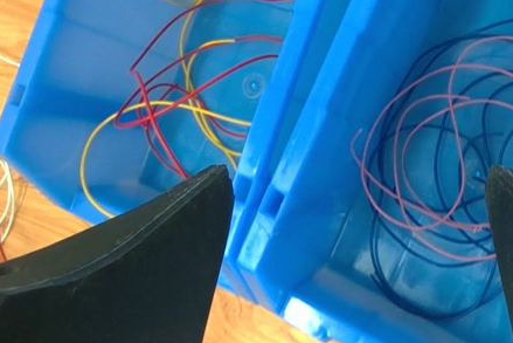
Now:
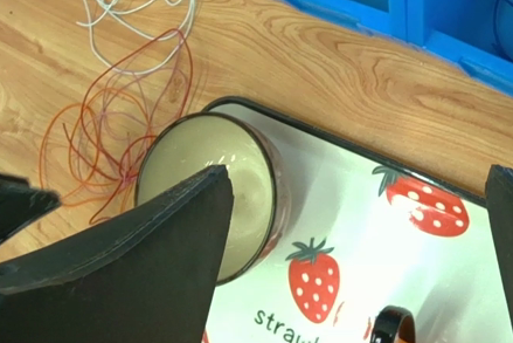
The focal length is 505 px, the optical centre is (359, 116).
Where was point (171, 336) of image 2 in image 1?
on the gripper
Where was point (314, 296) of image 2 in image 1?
out of view
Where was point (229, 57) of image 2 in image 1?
hidden
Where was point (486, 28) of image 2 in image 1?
[363, 254]
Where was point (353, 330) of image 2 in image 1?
out of view
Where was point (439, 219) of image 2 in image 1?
out of view
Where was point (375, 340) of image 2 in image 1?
out of view
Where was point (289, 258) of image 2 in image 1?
out of view
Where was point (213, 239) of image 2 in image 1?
on the gripper
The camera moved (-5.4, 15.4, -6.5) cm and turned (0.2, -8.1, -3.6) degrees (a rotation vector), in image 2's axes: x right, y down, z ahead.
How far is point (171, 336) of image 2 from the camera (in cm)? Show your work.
In image 1: it moves with the camera, so can't triangulate
Estimated depth ≈ 10.2 cm
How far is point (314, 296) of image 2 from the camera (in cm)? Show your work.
In image 1: out of view, so can't triangulate
Estimated depth ≈ 40.1 cm
